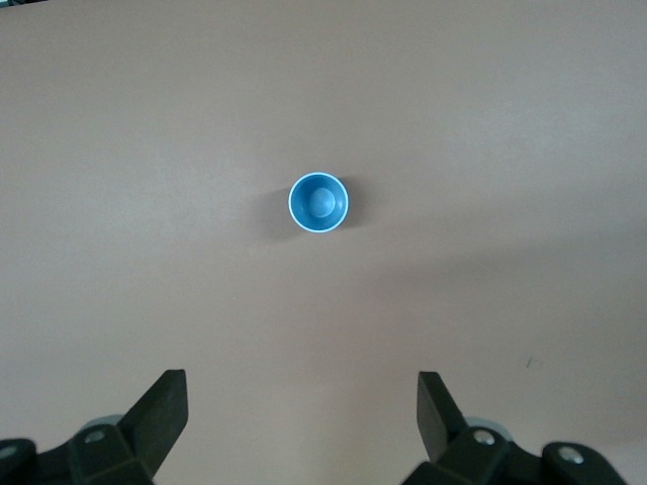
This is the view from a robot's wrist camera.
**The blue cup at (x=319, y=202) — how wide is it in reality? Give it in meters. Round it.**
It's about 0.08 m across.

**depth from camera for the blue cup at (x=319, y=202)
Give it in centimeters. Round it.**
I'd say 59 cm.

